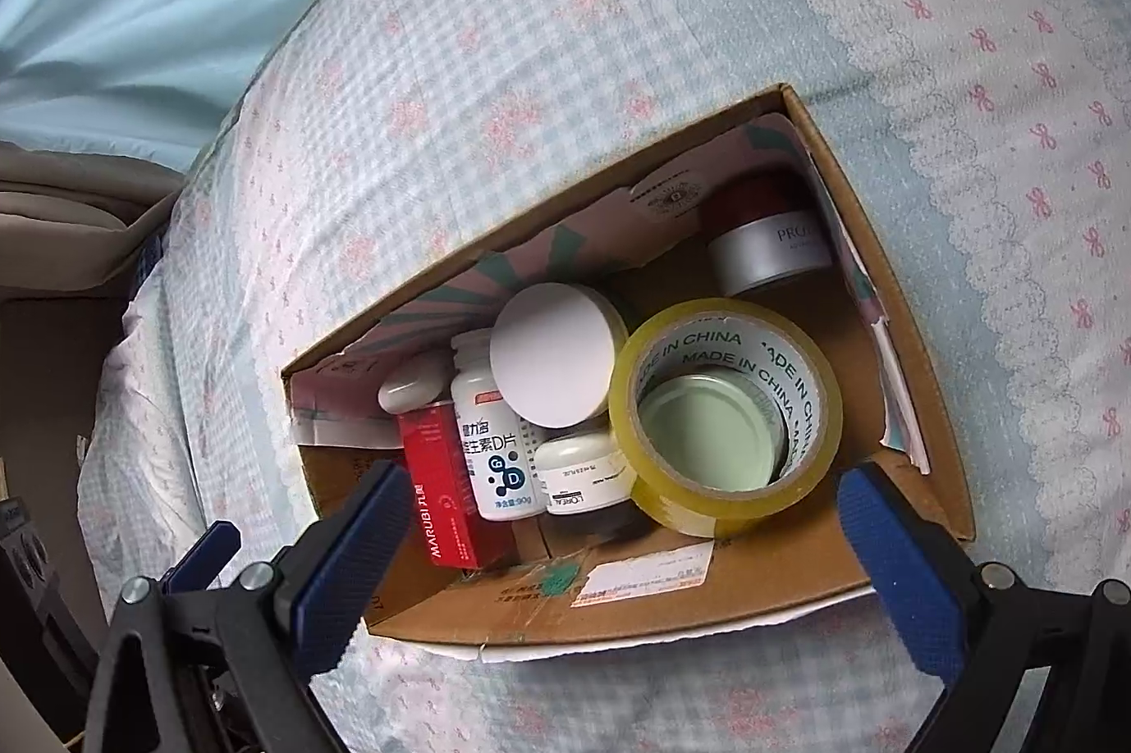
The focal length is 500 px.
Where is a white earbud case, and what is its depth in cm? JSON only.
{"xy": [412, 382], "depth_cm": 27.3}
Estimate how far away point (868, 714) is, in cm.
19.9
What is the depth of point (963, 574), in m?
0.07
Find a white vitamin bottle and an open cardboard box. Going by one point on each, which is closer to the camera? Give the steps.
White vitamin bottle: at (490, 432), depth ≈ 25.3 cm
Open cardboard box: at (661, 591), depth ≈ 18.3 cm
Compare the depths: 18.3 < 25.3
Closer: open cardboard box
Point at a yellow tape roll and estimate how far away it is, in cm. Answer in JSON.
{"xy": [723, 415], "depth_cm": 20.8}
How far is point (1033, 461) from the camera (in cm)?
18.0
